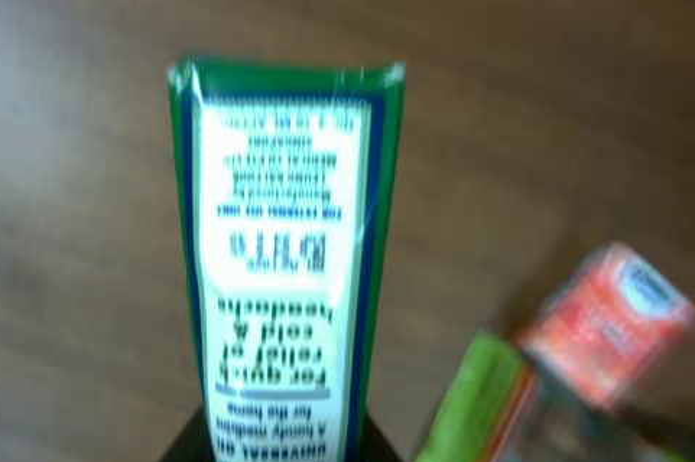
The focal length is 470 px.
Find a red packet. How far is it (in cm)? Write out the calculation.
Location: (619, 315)
Opposite edges: (561, 376), (658, 273)
Size in the image = √((658 - 561)² + (376 - 273)²) = 141 px
Real size ≈ 7.9 cm
Distance = focal length · real size / size in the image = 470 · 7.9 / 141 = 26.3 cm
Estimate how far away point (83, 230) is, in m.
0.269
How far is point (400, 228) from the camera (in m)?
0.274
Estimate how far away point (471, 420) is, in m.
0.262
